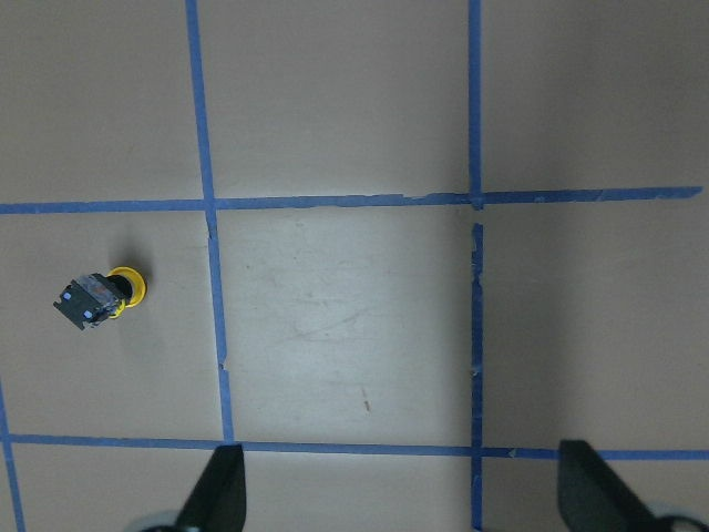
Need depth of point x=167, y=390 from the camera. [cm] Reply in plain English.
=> Roughly 50.7 cm from the viewpoint.
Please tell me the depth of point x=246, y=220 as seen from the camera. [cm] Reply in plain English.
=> Roughly 47.0 cm from the viewpoint.
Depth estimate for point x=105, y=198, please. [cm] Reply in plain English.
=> Close to 47.9 cm.
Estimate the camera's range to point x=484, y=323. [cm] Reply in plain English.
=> 46.6 cm.
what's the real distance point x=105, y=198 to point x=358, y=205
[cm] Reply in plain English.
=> Approximately 23.6 cm.
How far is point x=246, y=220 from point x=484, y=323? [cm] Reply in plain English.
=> Estimated: 23.6 cm.
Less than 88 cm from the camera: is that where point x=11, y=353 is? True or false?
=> true
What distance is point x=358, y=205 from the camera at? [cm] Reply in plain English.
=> Approximately 45.8 cm.
